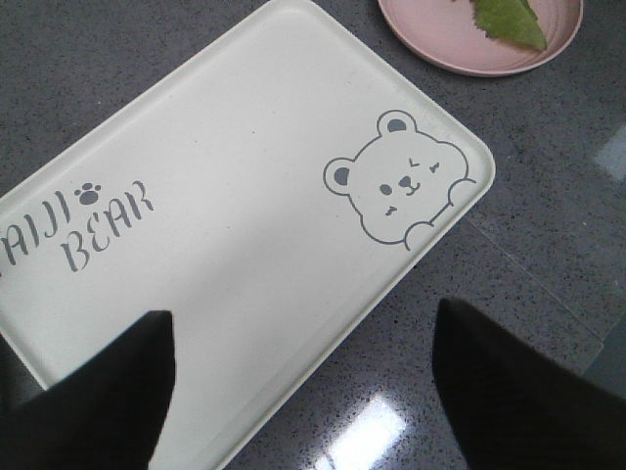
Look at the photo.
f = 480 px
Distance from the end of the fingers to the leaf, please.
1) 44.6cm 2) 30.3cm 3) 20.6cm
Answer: 1
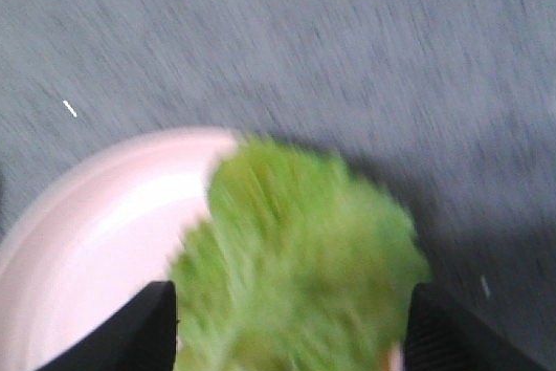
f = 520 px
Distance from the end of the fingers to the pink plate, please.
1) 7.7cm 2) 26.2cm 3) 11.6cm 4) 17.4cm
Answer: 4
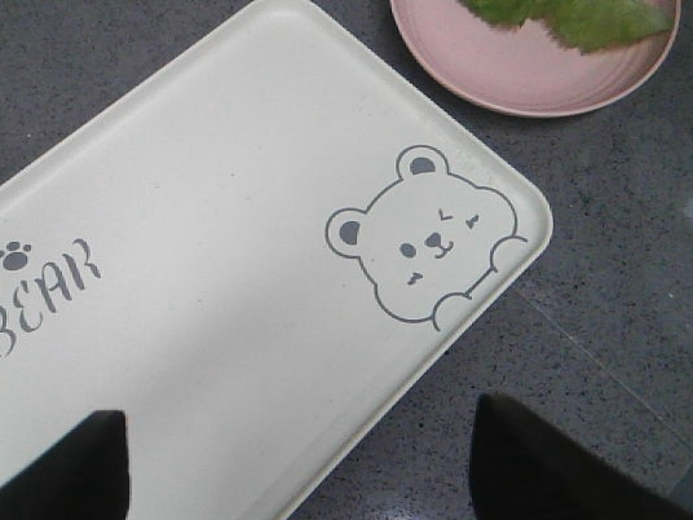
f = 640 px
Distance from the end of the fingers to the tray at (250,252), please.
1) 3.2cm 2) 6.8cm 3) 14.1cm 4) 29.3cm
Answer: 4
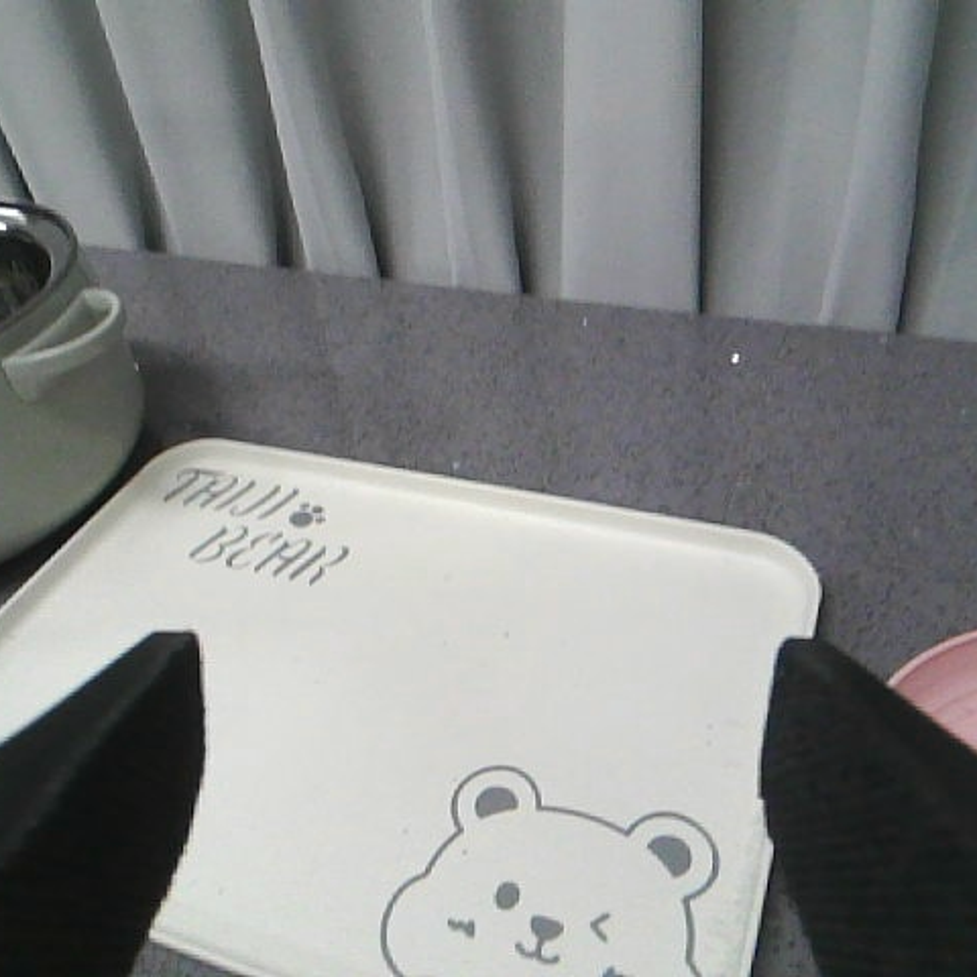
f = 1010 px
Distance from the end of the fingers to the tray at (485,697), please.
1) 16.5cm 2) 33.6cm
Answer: 2
